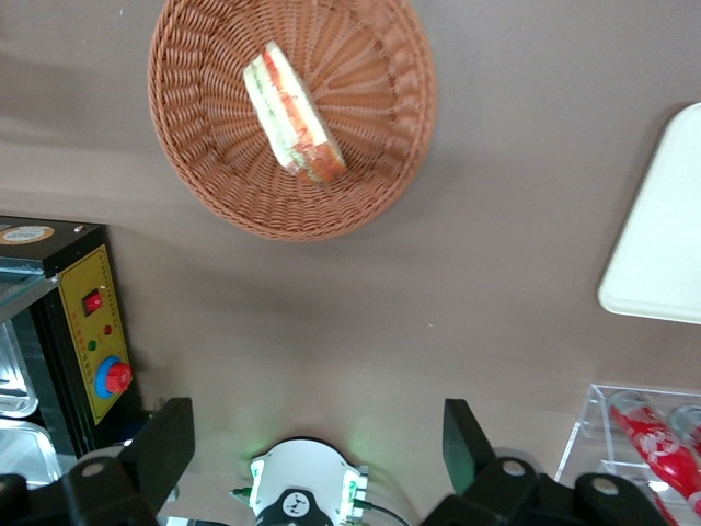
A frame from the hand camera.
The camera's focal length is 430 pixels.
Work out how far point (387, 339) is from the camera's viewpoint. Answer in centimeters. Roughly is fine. Roughly 61 cm.
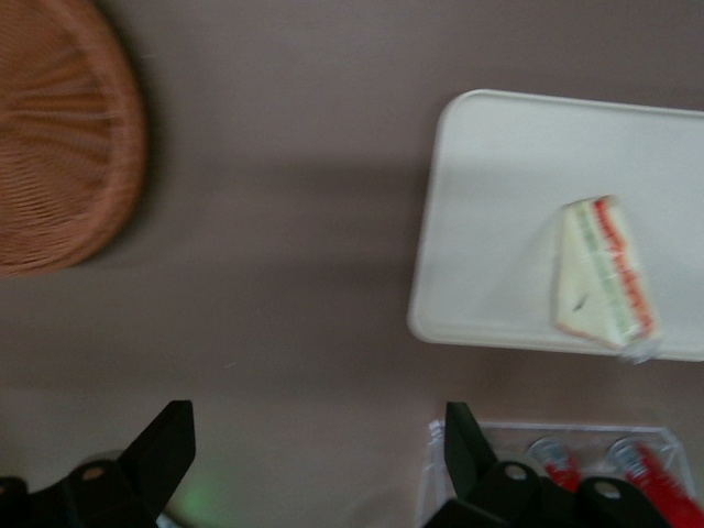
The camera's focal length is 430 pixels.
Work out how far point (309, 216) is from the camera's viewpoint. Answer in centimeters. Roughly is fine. Roughly 43 cm.
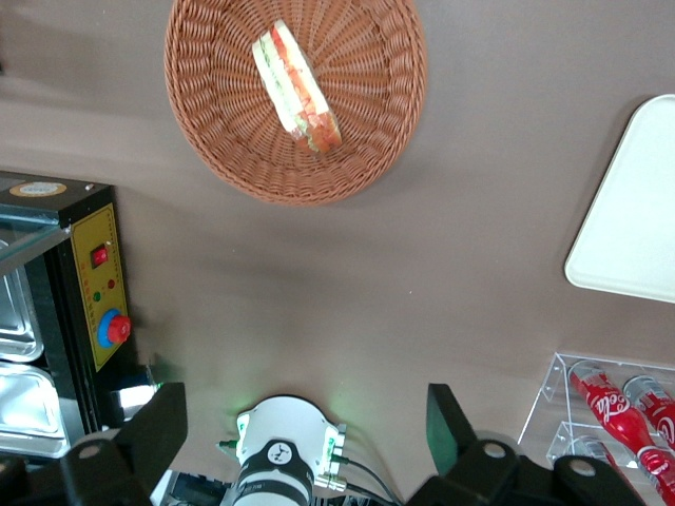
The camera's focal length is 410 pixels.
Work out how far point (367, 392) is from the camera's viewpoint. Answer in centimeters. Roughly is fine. Roughly 72 cm.
